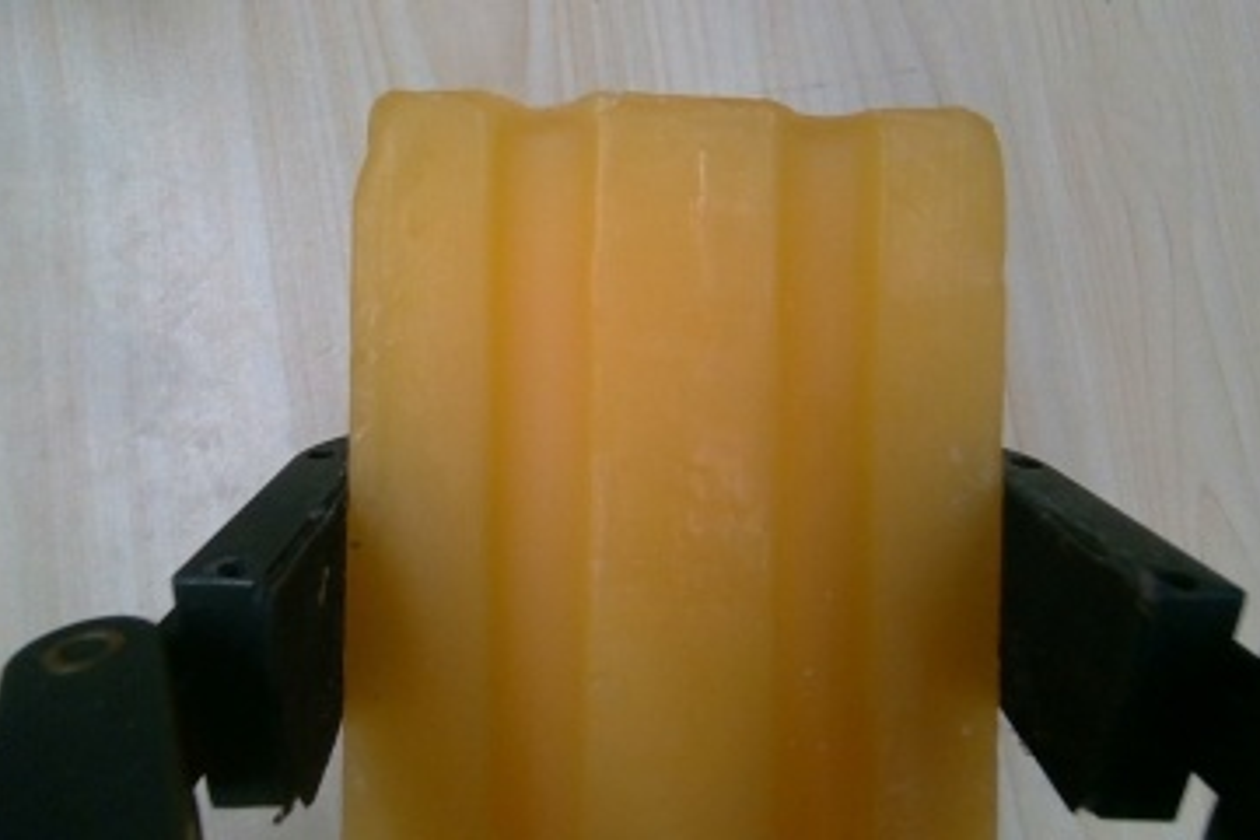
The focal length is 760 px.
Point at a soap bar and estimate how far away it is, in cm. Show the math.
Position in the image: (673, 519)
Edge pixels: (352, 464), (1000, 475)
Apparent size = sqrt((1000 - 352)^2 + (475 - 464)^2) = 648 px
Actual size: about 6.5 cm
Depth = focal length * actual size / apparent size = 760 * 6.5 / 648 = 7.6 cm
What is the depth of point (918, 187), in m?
0.076
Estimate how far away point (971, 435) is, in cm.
7.5
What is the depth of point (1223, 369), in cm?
20.6
